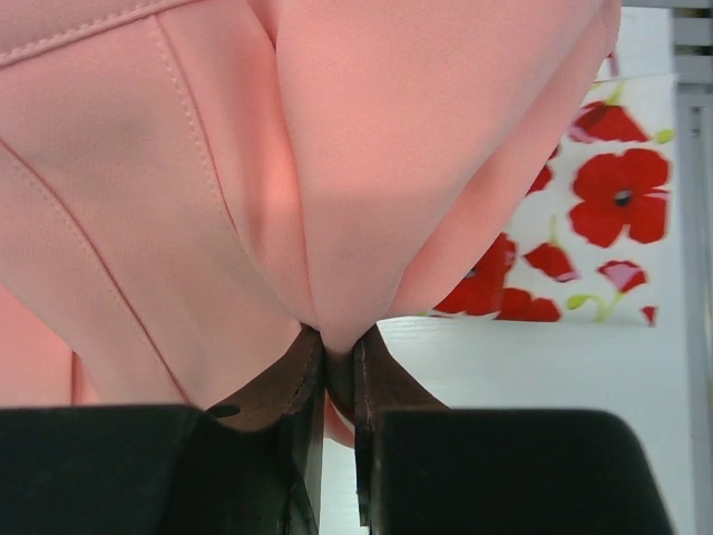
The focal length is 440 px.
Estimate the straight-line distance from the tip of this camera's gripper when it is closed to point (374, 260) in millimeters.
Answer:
52

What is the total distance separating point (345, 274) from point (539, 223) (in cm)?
21.7

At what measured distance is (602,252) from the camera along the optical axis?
0.282 meters

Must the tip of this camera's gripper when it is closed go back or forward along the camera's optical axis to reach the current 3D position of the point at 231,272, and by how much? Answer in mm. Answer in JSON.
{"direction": "back", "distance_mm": 26}

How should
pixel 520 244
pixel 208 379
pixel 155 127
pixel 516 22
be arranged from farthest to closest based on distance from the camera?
1. pixel 520 244
2. pixel 208 379
3. pixel 155 127
4. pixel 516 22

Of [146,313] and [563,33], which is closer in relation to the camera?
[563,33]

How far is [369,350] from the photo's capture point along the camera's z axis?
10.9 cm

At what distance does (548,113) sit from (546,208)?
0.625 feet

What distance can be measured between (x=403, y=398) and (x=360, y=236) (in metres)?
0.038

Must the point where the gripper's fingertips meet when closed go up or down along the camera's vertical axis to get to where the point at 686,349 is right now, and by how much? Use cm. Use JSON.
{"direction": "down", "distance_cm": 3.6}

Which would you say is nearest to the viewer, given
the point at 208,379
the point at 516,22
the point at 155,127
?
the point at 516,22

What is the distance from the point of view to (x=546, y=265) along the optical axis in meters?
0.279

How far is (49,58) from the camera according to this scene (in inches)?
3.94

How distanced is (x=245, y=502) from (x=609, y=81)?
34.0 centimetres

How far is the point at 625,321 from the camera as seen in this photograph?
0.283 meters

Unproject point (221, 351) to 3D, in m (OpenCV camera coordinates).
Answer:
(-0.043, 0.025, 0.137)

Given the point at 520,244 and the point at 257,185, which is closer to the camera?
the point at 257,185

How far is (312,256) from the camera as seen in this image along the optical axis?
0.345ft

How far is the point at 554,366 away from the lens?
29.0cm

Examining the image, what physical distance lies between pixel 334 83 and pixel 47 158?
0.074 meters

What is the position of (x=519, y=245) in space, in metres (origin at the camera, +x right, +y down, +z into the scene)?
(0.102, -0.016, 0.280)

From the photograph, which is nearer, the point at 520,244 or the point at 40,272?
the point at 40,272

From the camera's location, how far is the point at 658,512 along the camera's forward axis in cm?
3.1

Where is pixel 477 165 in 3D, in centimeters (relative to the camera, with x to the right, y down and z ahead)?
(2.7, -2.4, 10.0)

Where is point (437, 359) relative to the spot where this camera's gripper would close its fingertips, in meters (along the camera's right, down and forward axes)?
(0.056, 0.038, 0.136)

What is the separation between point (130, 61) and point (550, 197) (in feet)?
0.840

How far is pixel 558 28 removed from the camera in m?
0.091
